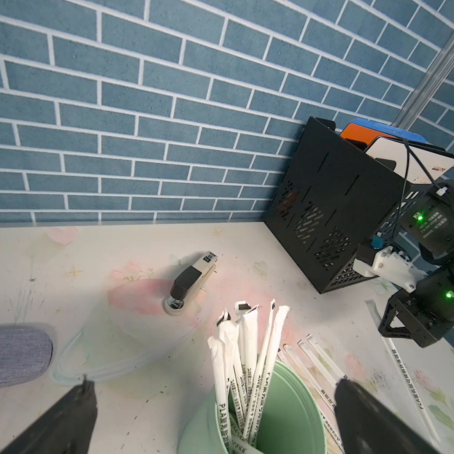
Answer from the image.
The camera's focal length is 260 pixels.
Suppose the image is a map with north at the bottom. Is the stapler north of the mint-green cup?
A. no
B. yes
A. no
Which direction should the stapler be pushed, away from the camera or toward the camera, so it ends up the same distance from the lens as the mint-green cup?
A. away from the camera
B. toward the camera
B. toward the camera
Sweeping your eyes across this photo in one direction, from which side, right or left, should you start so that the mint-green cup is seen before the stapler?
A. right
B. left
A. right
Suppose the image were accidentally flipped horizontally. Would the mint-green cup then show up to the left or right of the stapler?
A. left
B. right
A. left
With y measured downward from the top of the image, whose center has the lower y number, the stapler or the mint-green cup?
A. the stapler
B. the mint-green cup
A. the stapler
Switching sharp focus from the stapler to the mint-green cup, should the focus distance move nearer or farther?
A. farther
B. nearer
B. nearer
